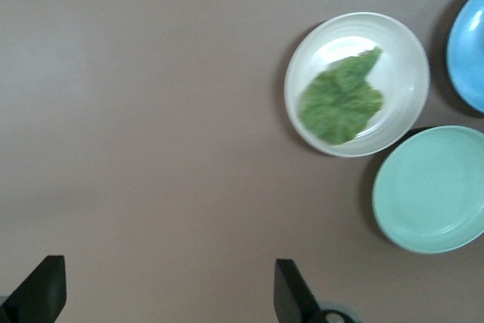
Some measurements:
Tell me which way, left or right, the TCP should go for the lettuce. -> Right.
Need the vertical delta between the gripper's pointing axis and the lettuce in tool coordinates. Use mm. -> Up by 92 millimeters.
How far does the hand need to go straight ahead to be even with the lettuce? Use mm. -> 346 millimeters.
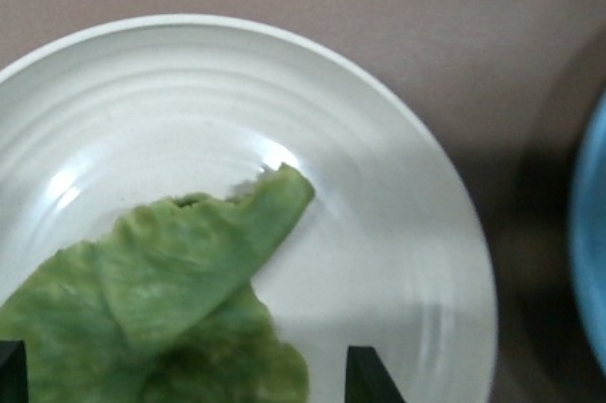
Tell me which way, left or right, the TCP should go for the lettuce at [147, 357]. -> Left.
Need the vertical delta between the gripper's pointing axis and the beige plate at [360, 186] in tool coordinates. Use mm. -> Up by 53 millimeters.
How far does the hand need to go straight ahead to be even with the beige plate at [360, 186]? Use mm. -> 21 millimeters.
